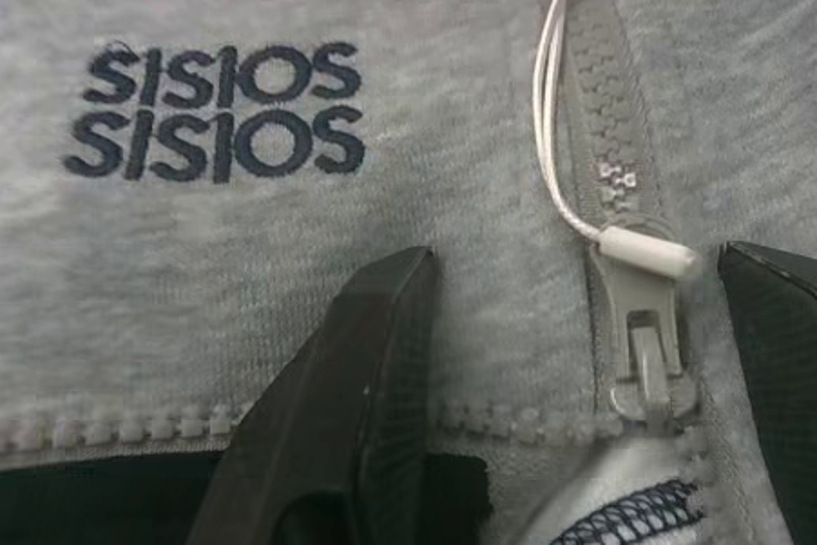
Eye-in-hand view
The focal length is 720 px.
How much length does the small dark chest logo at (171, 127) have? Approx. 1.7 in.
